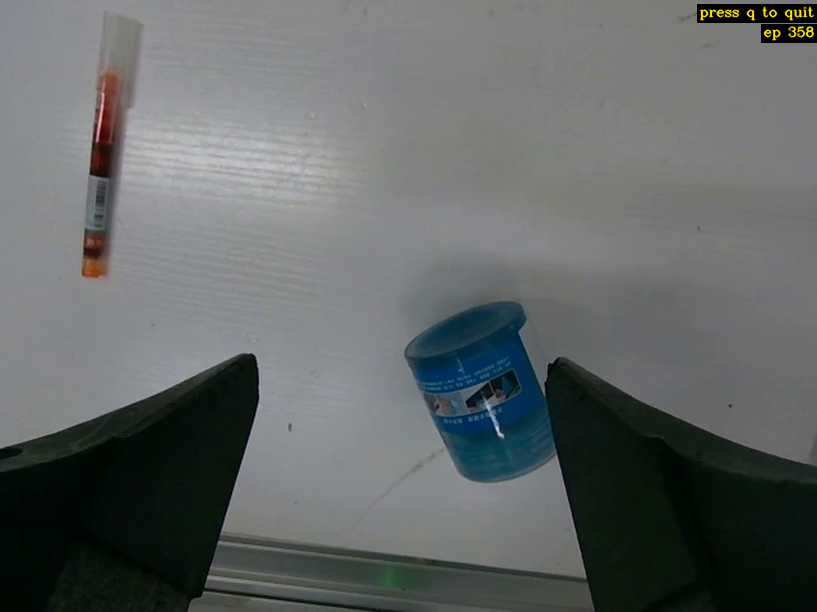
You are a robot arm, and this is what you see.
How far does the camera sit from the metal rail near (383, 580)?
32.7 centimeters.
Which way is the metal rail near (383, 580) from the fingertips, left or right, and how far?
1.8 centimeters to the left.
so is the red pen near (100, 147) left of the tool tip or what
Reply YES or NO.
YES.
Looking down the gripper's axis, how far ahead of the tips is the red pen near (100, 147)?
15.3 centimeters.
